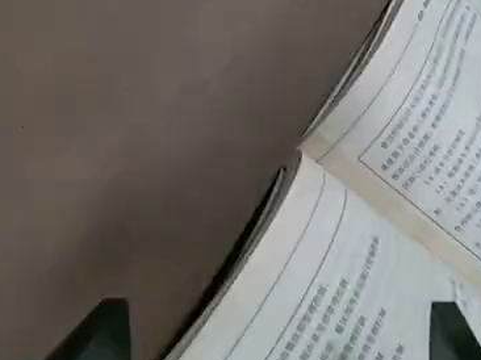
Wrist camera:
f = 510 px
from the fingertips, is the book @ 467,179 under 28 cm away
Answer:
Yes.
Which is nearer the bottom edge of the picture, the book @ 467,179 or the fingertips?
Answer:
The fingertips.
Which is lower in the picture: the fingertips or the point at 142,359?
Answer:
The point at 142,359.
